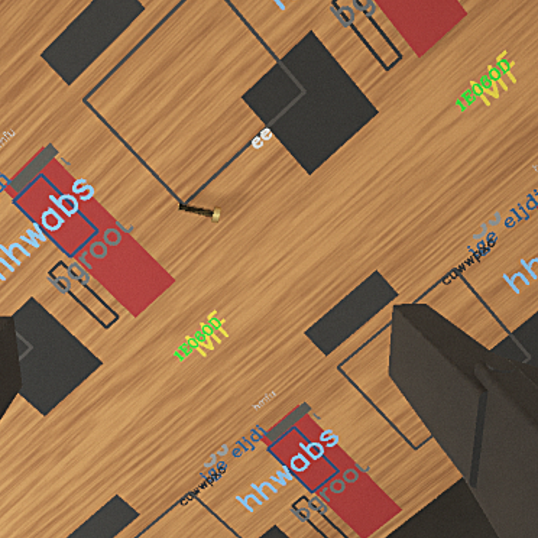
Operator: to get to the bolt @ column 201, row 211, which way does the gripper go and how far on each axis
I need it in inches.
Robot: 0.0 to the left, 0.6 up, 4.2 forward
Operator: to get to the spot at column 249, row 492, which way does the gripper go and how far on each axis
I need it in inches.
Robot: 1.0 to the right, 5.2 down, 4.2 forward
